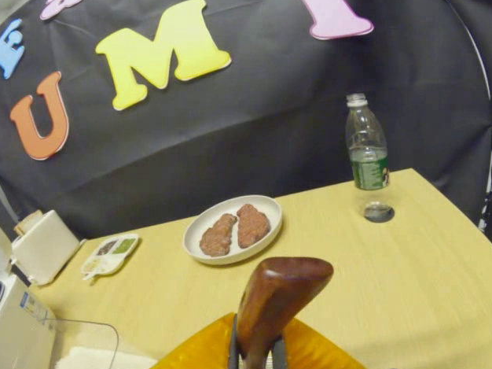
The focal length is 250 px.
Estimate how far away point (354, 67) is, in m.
0.479
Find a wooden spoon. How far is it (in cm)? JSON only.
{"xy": [286, 282], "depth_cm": 7.9}
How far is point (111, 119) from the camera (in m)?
0.596
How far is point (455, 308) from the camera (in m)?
0.190
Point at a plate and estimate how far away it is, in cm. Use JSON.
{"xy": [262, 201], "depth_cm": 52.4}
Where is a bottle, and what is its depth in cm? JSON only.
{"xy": [363, 134], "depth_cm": 32.1}
